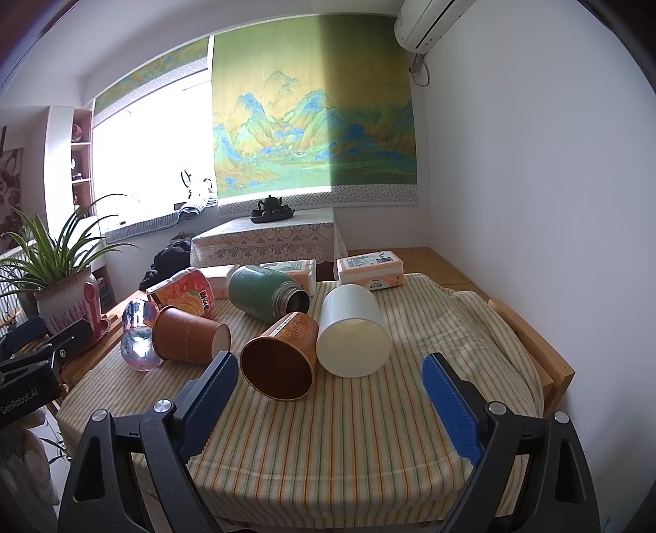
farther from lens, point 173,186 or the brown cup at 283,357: point 173,186
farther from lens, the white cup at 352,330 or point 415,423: the white cup at 352,330
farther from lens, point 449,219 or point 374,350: point 449,219
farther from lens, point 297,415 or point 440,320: point 440,320
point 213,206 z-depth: 172.3 cm
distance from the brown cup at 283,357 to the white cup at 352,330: 7.4 cm
